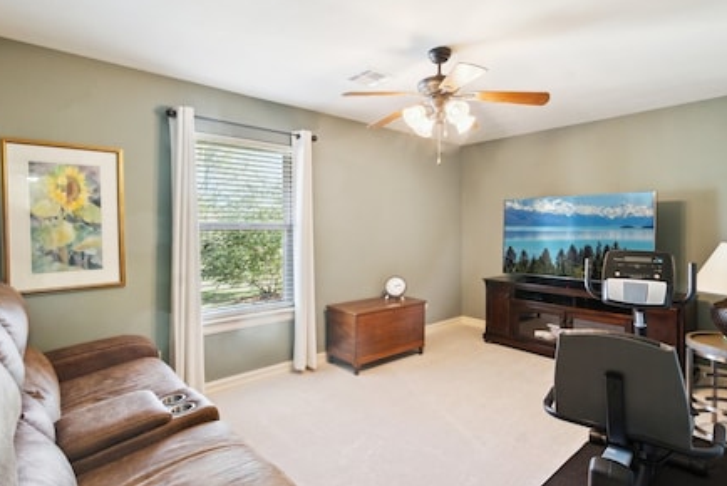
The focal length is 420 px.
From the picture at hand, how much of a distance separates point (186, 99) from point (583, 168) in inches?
157

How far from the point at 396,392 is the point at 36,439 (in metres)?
2.47

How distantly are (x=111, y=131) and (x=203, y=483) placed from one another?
102 inches

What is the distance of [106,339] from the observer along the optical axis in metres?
2.79

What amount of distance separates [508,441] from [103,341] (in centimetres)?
264

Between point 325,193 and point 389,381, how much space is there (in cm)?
189

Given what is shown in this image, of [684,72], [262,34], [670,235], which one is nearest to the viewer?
[262,34]

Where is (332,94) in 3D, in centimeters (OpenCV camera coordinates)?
(-26, -129, 363)

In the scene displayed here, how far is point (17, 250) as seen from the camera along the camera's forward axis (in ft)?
8.98

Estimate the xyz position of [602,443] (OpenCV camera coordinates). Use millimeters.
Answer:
(1461, 1214, 2554)

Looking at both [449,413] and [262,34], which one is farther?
[449,413]

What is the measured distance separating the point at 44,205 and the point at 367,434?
8.47 ft

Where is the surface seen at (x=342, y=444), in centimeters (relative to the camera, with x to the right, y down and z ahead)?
(-12, 126, 269)

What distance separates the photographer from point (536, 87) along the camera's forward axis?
3.39 meters

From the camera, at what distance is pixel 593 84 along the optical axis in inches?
129

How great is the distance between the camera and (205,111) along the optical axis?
346cm

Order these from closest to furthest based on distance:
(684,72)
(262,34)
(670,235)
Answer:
(262,34), (684,72), (670,235)

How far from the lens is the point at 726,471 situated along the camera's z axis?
227 centimetres

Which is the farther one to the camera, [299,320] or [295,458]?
[299,320]

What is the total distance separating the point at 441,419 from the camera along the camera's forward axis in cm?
297

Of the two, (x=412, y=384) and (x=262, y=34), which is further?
(x=412, y=384)

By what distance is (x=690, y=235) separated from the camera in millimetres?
3785

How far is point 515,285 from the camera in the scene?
454 cm
